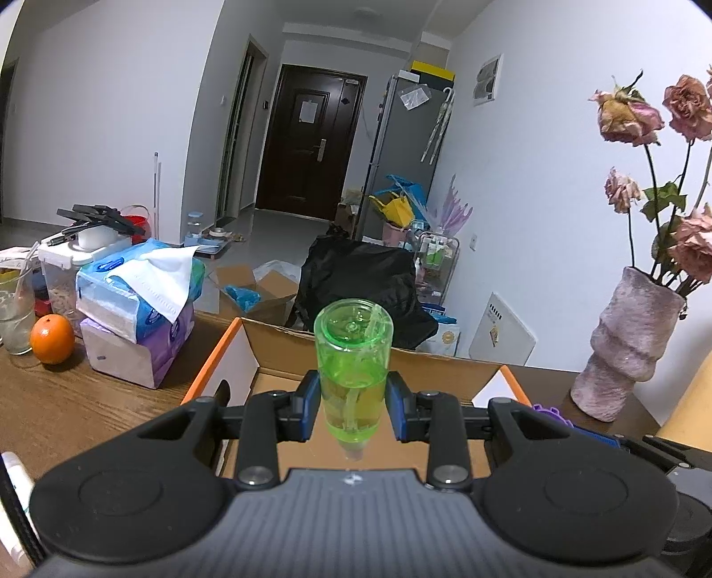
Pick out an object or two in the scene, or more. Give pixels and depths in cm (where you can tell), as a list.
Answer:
- glass (16, 311)
- wooden table (67, 400)
- open orange cardboard box (214, 356): 28.2 cm
- green spray bottle (354, 356): 11.7 cm

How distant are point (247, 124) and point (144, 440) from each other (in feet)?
13.322

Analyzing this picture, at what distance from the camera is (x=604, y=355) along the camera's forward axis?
39.8cm

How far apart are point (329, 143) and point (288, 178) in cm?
74.9

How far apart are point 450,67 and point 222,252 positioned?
2.795m

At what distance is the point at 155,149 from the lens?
2074 mm

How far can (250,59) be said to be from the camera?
282.4cm

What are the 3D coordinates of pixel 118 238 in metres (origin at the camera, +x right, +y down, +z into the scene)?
(-0.303, -0.075, 0.343)

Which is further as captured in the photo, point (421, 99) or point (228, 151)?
point (228, 151)

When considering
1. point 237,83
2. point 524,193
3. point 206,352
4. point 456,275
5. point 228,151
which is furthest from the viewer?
point 228,151

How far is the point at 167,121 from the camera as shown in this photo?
199.7 centimetres

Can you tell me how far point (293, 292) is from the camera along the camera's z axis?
174.0 cm

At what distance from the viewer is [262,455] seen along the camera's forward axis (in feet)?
0.221

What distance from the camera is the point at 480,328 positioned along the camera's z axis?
1.445 meters

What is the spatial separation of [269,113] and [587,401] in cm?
465.6

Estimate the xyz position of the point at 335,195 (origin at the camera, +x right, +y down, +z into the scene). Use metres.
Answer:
(-0.266, -1.408, 4.472)

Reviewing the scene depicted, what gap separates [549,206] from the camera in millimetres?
1070

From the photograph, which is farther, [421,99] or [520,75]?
[421,99]
